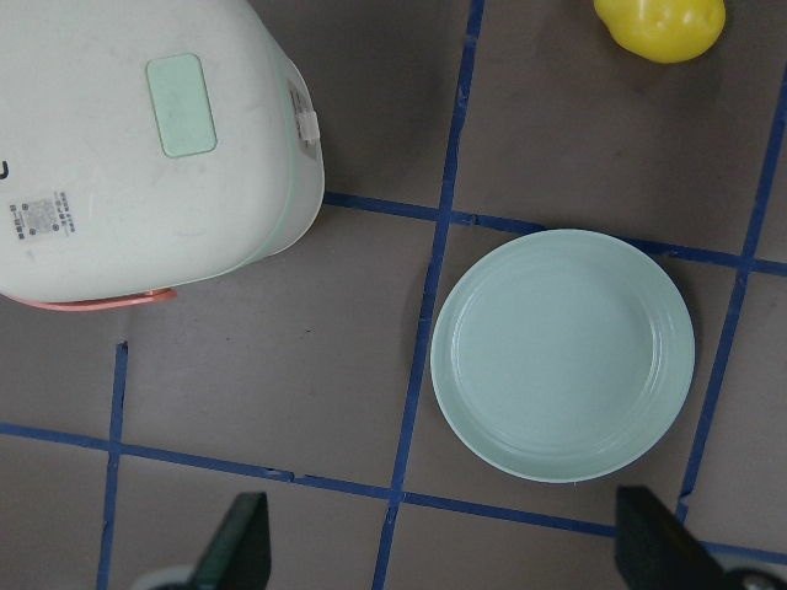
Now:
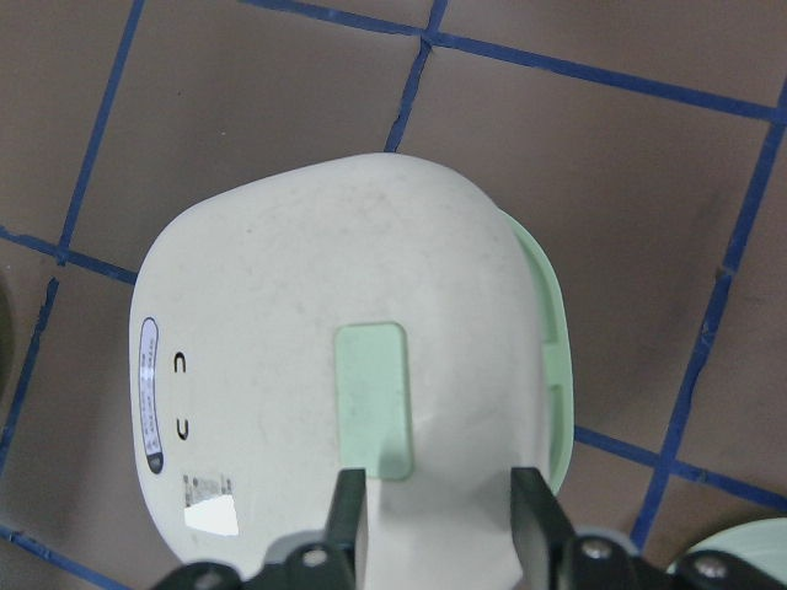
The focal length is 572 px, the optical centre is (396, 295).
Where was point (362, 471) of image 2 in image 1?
moved
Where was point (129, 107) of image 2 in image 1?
out of view
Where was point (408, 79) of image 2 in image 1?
out of view
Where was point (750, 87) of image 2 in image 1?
out of view
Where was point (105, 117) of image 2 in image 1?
out of view
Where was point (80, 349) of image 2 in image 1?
out of view
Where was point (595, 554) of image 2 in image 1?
on the gripper
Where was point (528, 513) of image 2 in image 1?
on the gripper
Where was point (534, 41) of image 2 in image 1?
out of view
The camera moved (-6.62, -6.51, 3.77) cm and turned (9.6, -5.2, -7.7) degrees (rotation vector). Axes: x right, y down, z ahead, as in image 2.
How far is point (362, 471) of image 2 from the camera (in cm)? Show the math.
Match in image 1: it moved, so can't triangulate
Depth by eye ~ 15.2 cm
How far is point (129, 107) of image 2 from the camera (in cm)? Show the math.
Match in image 1: out of view, so can't triangulate
Depth by eye ~ 47.9 cm
